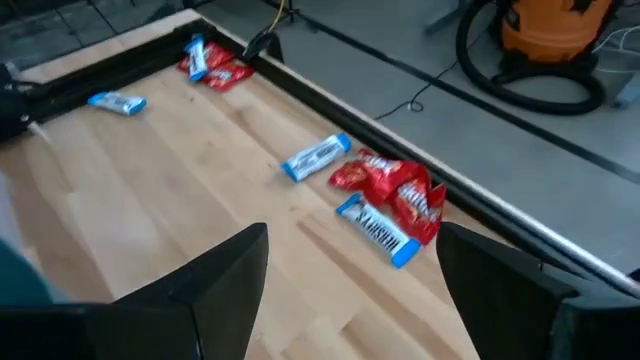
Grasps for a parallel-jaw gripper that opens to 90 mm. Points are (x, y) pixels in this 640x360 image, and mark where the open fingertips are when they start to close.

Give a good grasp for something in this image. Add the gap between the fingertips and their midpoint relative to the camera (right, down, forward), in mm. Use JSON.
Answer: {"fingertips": [[302, 143], [335, 180]], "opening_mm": 76, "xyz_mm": [-10, -25, 406]}

